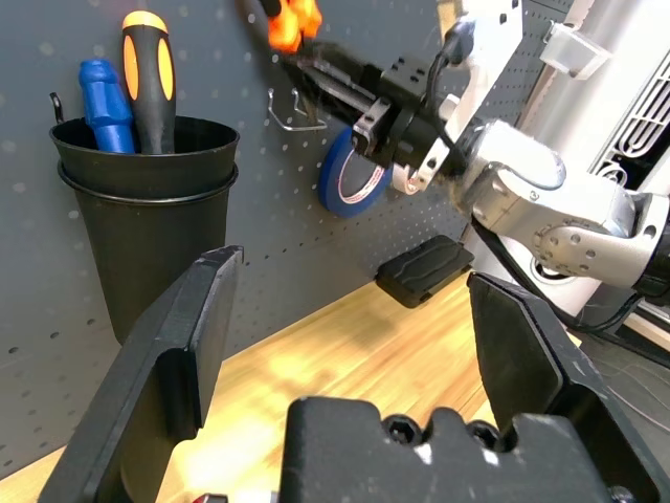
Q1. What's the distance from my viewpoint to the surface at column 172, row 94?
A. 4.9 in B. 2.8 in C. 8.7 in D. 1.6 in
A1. C

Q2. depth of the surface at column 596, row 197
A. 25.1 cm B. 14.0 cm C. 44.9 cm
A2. A

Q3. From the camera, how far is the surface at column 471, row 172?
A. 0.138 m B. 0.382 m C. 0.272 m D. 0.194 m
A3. C

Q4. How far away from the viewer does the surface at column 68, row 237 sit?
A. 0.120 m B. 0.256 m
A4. B

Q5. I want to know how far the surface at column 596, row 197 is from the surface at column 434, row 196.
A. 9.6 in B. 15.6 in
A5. B

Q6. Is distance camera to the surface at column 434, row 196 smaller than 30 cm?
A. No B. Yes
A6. A

